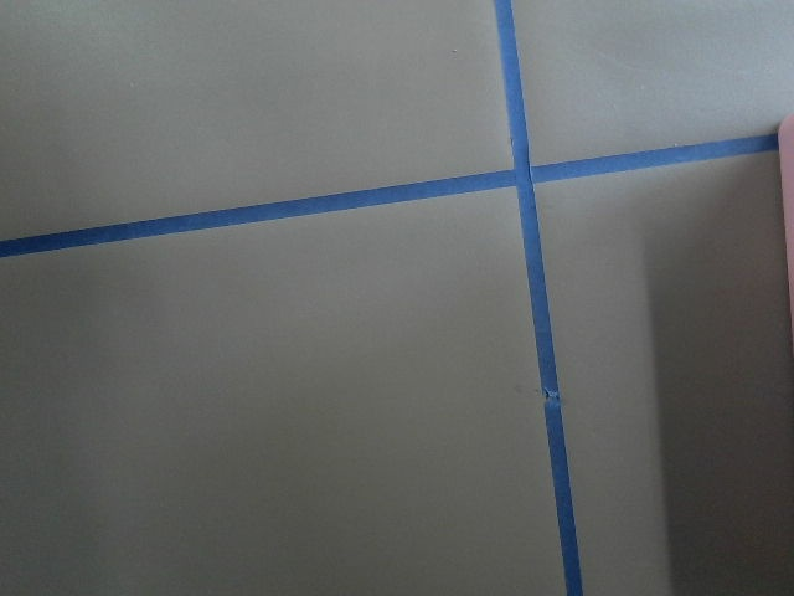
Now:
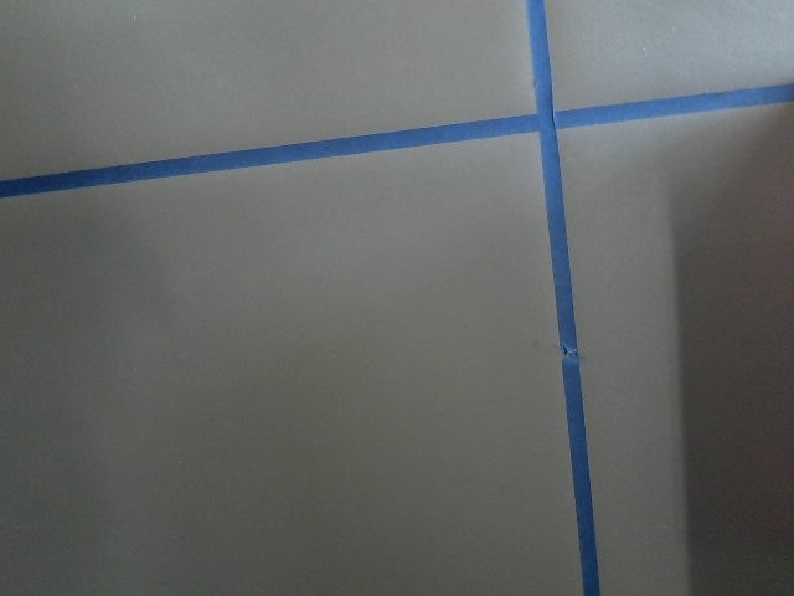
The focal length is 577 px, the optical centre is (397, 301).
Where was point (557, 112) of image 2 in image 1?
[534, 167]
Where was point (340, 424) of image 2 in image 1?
[332, 468]
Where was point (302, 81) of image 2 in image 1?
[290, 142]
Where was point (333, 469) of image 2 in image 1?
[325, 512]
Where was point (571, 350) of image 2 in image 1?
[552, 394]
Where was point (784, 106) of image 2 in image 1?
[750, 157]
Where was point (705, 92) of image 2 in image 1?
[674, 146]
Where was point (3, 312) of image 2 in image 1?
[7, 365]
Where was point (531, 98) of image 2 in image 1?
[508, 155]
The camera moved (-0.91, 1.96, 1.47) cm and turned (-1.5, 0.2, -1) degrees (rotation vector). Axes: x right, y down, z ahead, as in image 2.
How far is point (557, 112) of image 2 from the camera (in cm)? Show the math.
Match in image 1: (534, 167)
Lens distortion: small
Without the rotation = (534, 167) rotated by (1.5, -0.2, 1) degrees = (535, 154)
Shift in y = 154 - 112 = 42 px
Pixels from centre = 154 - 301 = -147 px
Depth = (focal length * move down - pixels from centre * move ahead) / shift = (577 * 1.96 - (-147) * 1.47) / 42 = (1130.92 - (-216.09)) / 42 = 1347.01 / 42 = 32.1 cm
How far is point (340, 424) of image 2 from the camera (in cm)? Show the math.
Match in image 1: (332, 468)
Lens distortion: small
Without the rotation = (332, 468) rotated by (1.5, -0.2, 1) degrees = (328, 451)
Shift in y = 451 - 424 = 27 px
Pixels from centre = 451 - 301 = 150 px
Depth = (focal length * move down - pixels from centre * move ahead) / shift = (577 * 1.96 - 150 * 1.47) / 27 = (1130.92 - 220.5) / 27 = 910.42 / 27 = 33.7 cm
